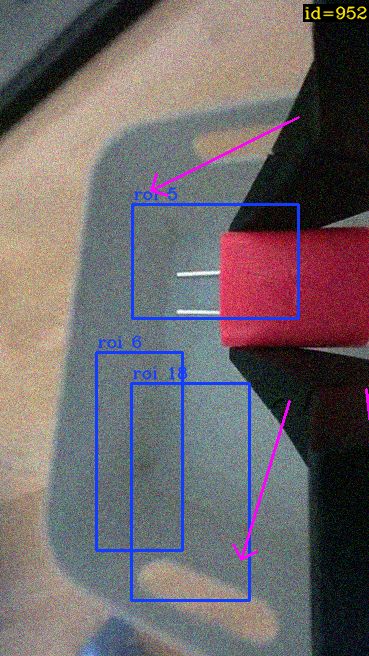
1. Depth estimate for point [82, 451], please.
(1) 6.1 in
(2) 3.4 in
(1)
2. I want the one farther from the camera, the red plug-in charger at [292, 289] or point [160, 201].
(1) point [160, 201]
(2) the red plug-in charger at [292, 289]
(1)
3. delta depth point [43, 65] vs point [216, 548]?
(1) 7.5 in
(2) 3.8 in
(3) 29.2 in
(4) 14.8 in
(2)
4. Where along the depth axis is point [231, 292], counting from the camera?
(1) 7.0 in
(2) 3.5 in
(2)
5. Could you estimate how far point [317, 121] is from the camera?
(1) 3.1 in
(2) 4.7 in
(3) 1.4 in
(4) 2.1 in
(4)
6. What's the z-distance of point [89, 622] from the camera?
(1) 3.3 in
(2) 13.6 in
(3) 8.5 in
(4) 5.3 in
(3)
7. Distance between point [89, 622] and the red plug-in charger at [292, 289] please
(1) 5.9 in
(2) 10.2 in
(2)
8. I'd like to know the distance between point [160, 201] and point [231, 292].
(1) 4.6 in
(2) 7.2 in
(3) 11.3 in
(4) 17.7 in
(1)
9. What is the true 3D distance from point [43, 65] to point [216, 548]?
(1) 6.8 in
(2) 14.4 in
(2)
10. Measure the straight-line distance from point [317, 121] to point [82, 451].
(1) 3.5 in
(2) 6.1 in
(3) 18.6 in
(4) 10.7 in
(2)
